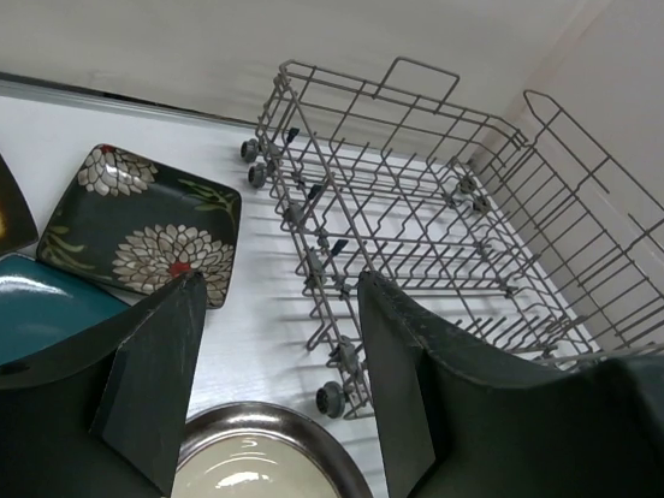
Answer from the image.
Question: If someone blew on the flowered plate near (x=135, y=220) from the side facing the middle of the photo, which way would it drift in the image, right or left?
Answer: left

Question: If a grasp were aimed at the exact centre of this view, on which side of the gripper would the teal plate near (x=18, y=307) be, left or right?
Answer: left

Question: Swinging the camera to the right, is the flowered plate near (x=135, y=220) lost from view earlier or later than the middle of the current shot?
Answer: earlier

